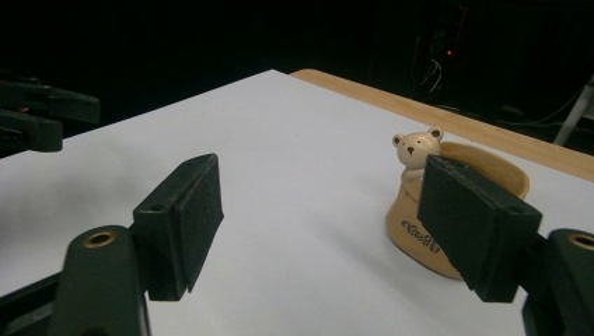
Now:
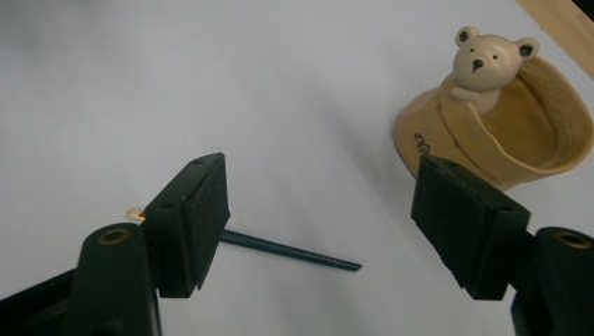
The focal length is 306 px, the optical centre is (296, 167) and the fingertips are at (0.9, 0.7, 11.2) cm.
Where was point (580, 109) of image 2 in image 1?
[507, 164]
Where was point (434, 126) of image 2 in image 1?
[411, 207]
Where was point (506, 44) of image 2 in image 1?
[422, 134]
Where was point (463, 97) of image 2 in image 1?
[415, 176]
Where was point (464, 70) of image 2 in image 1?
[405, 157]
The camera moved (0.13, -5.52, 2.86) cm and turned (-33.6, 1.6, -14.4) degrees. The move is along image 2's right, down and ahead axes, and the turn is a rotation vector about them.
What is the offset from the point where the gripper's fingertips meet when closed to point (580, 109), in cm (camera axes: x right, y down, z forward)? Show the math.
Match in image 1: (507, 164)
Lens distortion: small
Without the rotation = (507, 164) rotated by (33.6, -1.6, 14.4) degrees = (541, 29)
Shift in y = 29 - 109 = -80 px
Pixels from centre = 29 - 167 = -138 px
Depth = (focal length * move down - pixels from centre * move ahead) / shift = (306 * (-5.52) - (-138) * 2.86) / (-80) = (-1689.12 - (-394.68)) / (-80) = -1294.44 / (-80) = 16.2 cm
Right of the camera ≈ 15.2 cm
Down from the camera ≈ -3.1 cm
Offset = (right, down, depth) - fingertips = (15.2, -3.1, 16.2) - (0.9, 0.7, 11.2) = (14.3, -3.8, 5.0) cm
Is that point where the fingertips would close? no
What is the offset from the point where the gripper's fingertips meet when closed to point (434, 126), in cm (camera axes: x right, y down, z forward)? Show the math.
Match in image 1: (411, 207)
Lens distortion: small
Without the rotation = (411, 207) rotated by (33.6, -1.6, 14.4) degrees = (419, 50)
Shift in y = 50 - 126 = -76 px
Pixels from centre = 50 - 167 = -117 px
Depth = (focal length * move down - pixels from centre * move ahead) / shift = (306 * (-5.52) - (-117) * 2.86) / (-76) = (-1689.12 - (-334.62)) / (-76) = -1354.5 / (-76) = 17.8 cm
Right of the camera = (x - centre x) * depth / focal length = (434 - 296) * 17.8 / 306 = 8.0 cm
Down from the camera = (y - centre y) * depth / focal length = (126 - 167) * 17.8 / 306 = -2.4 cm
Offset = (right, down, depth) - fingertips = (8.0, -2.4, 17.8) - (0.9, 0.7, 11.2) = (7.1, -3.1, 6.6) cm
Is that point where the fingertips would close? no
